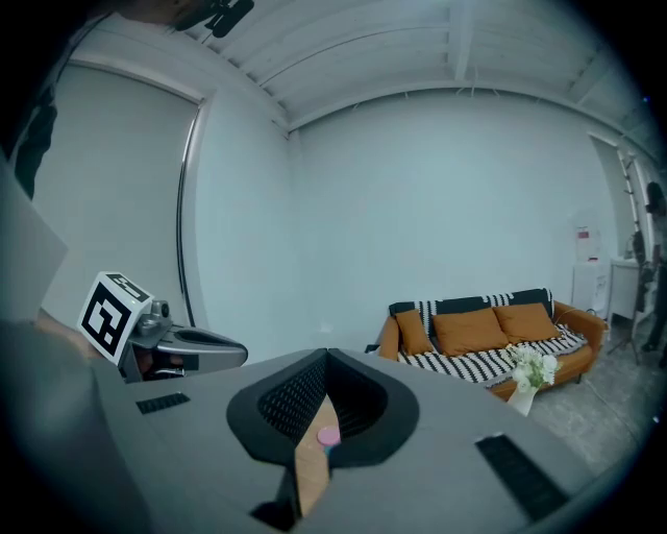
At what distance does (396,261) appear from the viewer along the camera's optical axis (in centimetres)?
126.9

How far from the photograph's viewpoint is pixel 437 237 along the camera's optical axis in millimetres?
1120

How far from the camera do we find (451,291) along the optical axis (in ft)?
3.630

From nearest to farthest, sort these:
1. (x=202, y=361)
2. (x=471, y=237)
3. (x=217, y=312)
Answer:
(x=202, y=361) < (x=217, y=312) < (x=471, y=237)

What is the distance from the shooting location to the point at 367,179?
128.3cm

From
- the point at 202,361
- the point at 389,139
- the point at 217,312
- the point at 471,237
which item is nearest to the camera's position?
the point at 202,361

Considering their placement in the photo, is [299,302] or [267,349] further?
[299,302]

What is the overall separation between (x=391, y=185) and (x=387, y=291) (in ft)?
3.052

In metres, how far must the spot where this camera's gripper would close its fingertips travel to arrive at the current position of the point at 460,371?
1.047

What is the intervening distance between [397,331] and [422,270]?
0.537 m

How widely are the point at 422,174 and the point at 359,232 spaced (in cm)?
75.5

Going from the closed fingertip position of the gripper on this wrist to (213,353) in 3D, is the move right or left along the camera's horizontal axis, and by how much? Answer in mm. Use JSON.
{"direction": "left", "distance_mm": 123}

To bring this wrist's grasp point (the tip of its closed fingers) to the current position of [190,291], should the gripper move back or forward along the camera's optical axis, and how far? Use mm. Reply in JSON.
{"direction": "forward", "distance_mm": 658}

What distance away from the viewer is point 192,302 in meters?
0.769

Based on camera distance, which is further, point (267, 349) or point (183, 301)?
point (267, 349)

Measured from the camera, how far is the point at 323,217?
4.832 feet

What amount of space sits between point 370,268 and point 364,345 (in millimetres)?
760

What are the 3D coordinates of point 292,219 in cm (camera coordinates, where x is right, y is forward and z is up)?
(-36.1, 146.5, 50.7)

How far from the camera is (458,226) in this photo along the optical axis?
1.041 meters

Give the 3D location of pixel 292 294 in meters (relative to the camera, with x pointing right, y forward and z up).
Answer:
(-0.333, 1.383, -0.206)

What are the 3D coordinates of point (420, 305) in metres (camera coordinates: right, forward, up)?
(0.751, 1.181, -0.275)

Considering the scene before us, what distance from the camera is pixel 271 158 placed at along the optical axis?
1216 mm

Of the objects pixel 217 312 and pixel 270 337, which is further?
pixel 270 337

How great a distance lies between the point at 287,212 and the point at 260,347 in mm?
1170

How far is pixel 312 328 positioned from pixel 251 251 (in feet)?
3.253

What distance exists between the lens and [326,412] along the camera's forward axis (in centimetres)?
52.6

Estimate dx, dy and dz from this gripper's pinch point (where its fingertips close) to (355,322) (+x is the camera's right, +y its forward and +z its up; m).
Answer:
(0.259, 1.347, -0.435)
